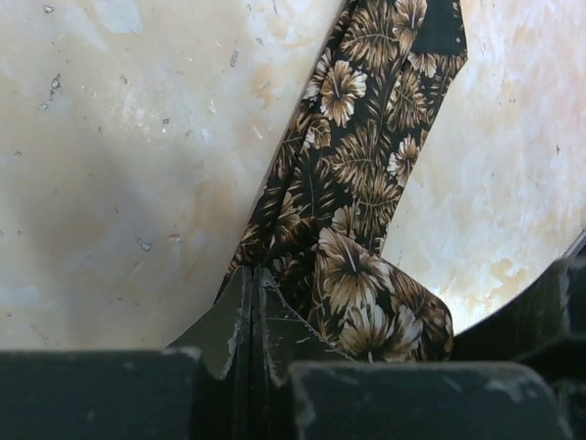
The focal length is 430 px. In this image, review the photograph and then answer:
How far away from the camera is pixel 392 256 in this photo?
0.702ft

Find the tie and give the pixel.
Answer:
(364,126)

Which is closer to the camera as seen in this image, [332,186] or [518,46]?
[332,186]

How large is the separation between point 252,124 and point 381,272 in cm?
6.9

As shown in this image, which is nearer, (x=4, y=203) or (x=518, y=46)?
(x=4, y=203)

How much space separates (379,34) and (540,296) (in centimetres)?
11.9

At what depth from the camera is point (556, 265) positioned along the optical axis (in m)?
0.105

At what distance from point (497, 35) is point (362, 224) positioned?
0.158m

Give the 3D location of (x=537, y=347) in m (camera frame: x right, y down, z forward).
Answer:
(0.056, 0.030, 0.103)

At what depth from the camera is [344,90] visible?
17.0cm

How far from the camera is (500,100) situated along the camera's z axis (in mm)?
266

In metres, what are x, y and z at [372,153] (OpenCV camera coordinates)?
(0.033, -0.028, 0.183)

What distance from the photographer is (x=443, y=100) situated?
0.219 meters

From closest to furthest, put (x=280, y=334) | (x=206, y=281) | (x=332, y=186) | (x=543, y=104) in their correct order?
(x=280, y=334) < (x=206, y=281) < (x=332, y=186) < (x=543, y=104)

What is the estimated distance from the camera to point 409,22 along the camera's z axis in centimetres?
18.9

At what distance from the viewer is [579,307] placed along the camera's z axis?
0.097m

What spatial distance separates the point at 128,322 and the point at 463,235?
19.7 centimetres

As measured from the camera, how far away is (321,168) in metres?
0.165
